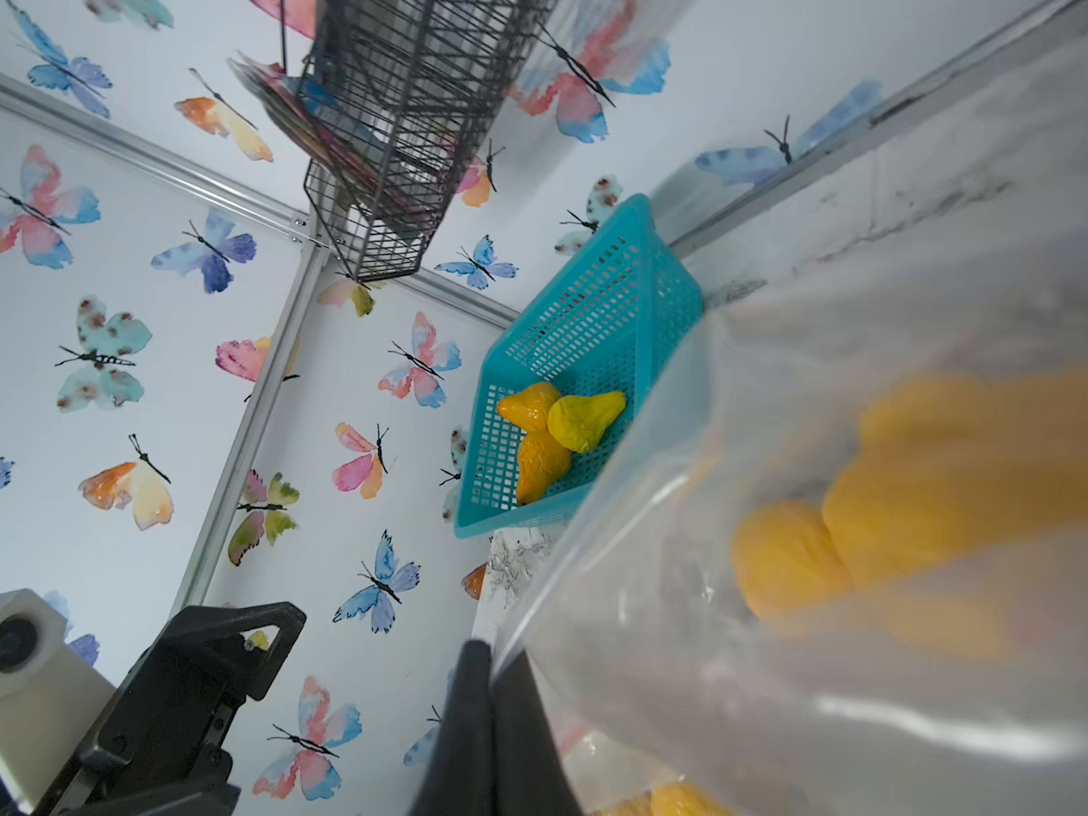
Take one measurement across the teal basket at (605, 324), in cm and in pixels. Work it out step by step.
Actual span ≈ 35.8 cm
Edge pixels: (464, 537), (657, 236)
Apparent span = √((657 − 464)² + (537 − 236)²) = 358 px
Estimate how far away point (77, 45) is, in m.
0.499
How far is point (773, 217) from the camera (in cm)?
39.3
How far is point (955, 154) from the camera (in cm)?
27.9
